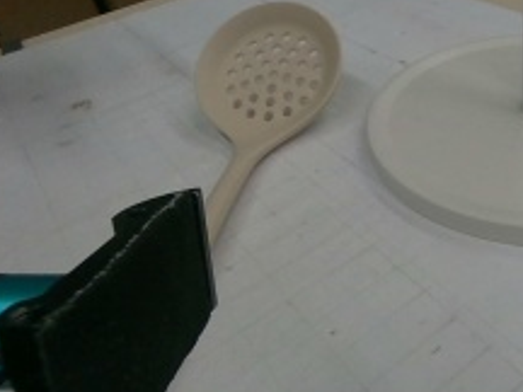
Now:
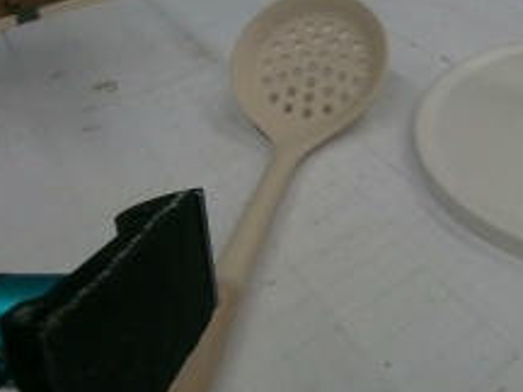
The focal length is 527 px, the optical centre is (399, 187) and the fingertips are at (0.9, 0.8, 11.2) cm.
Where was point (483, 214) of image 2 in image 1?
[426, 194]
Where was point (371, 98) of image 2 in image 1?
[326, 98]
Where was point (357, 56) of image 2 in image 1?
[313, 62]
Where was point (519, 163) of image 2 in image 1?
[463, 148]
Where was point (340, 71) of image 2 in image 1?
[298, 76]
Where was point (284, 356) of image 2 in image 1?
[238, 331]
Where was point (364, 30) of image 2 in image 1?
[319, 37]
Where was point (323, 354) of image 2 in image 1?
[274, 327]
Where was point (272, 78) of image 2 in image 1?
[235, 87]
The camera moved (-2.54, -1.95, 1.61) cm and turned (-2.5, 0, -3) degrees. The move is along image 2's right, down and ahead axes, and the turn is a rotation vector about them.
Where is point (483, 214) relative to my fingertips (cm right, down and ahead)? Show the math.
In image 1: (426, 194)
Lens distortion: small
With the camera's turn undone = (426, 194) rotated by (2.5, 0, 3) degrees = (426, 172)
Disparity in x = 426 - 483 = -57 px
Pixels from centre = 426 - 399 = 27 px
Depth = (focal length * move right - pixels from centre * move ahead) / disparity = (527 * (-2.54) - 27 * 1.61) / (-57) = (-1338.58 - 43.47) / (-57) = -1382.05 / (-57) = 24.2 cm
Right of the camera = (x - centre x) * depth / focal length = (483 - 399) * 24.2 / 527 = 3.9 cm
Down from the camera = (y - centre y) * depth / focal length = (214 - 187) * 24.2 / 527 = 1.2 cm
From the fingertips = (right, down, depth) - fingertips = (3.9, 1.2, 24.2) - (0.9, 0.8, 11.2) = (3.0, 0.4, 13.0) cm
Would closing now pinch that exact spot? no
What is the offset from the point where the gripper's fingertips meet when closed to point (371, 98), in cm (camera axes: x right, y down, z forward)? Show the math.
In image 1: (326, 98)
Lens distortion: small
With the camera's turn undone = (326, 98) rotated by (2.5, 0, 3) degrees = (331, 70)
Disparity in x = 331 - 371 = -40 px
Pixels from centre = 331 - 399 = -68 px
Depth = (focal length * move right - pixels from centre * move ahead) / disparity = (527 * (-2.54) - (-68) * 1.61) / (-40) = (-1338.58 - (-109.48)) / (-40) = -1229.1 / (-40) = 30.7 cm
Right of the camera = (x - centre x) * depth / focal length = (371 - 399) * 30.7 / 527 = -1.6 cm
Down from the camera = (y - centre y) * depth / focal length = (98 - 187) * 30.7 / 527 = -5.2 cm
From the fingertips = (right, down, depth) - fingertips = (-1.6, -5.2, 30.7) - (0.9, 0.8, 11.2) = (-2.5, -6.0, 19.5) cm
Would closing now pinch that exact spot? no
